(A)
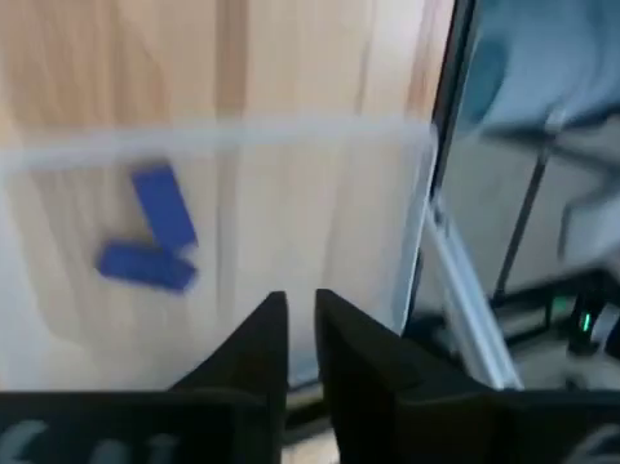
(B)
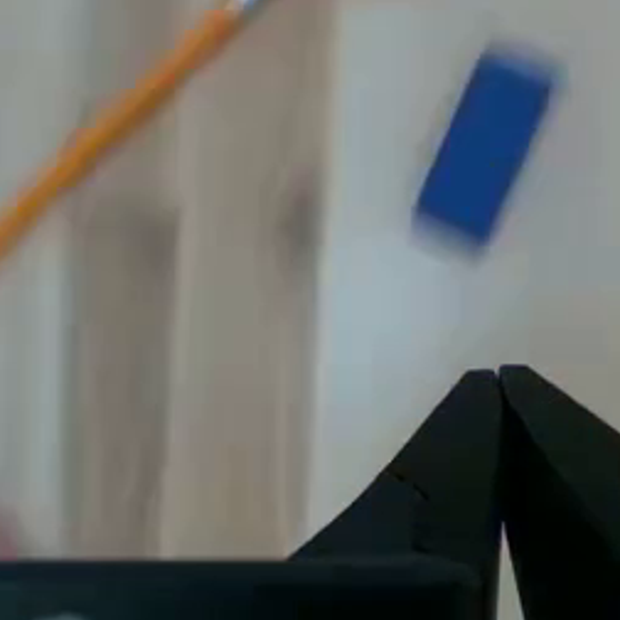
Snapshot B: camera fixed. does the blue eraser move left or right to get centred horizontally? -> Left
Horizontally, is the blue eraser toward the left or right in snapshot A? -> Left
